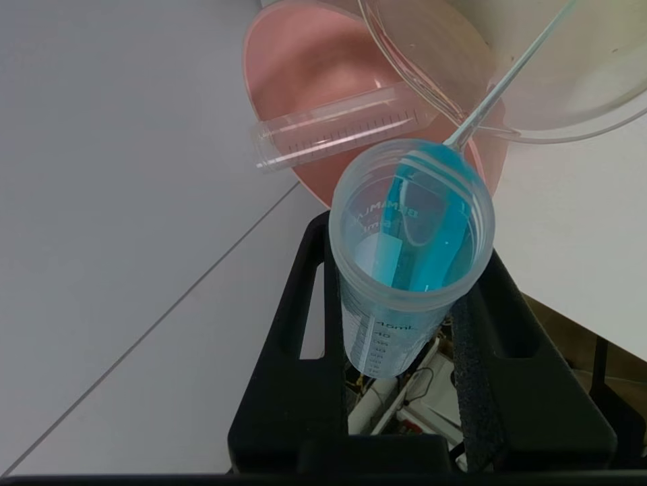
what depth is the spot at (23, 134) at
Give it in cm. I'd estimate 23.7 centimetres.
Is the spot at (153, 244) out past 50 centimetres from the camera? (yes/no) no
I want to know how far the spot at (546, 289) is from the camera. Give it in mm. The spot at (546, 289) sits about 330 millimetres away.
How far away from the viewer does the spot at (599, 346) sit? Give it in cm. Close to 147.3 centimetres.
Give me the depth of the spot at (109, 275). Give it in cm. Somewhere near 32.7 centimetres.
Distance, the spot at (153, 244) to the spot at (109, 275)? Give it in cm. I get 3.8 centimetres.
